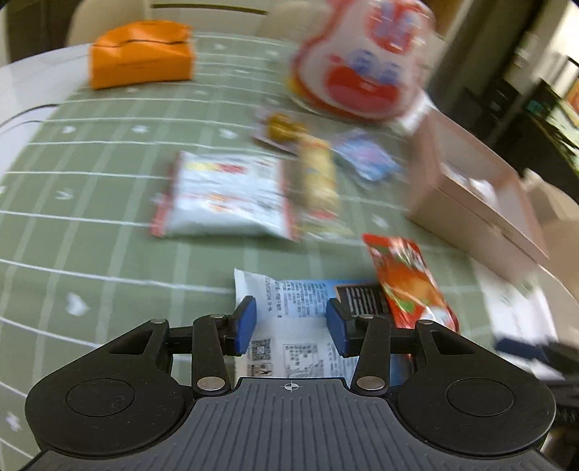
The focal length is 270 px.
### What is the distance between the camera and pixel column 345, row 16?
23.2 centimeters

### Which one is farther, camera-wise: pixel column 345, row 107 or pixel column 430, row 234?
Pixel column 345, row 107

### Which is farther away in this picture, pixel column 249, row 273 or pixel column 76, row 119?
Pixel column 76, row 119

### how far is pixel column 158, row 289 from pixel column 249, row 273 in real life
6.3 centimeters

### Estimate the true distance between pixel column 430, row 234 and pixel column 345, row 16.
27.1 centimeters

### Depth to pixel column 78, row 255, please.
15.4 centimeters

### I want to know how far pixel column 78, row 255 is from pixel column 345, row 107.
34.3 centimeters

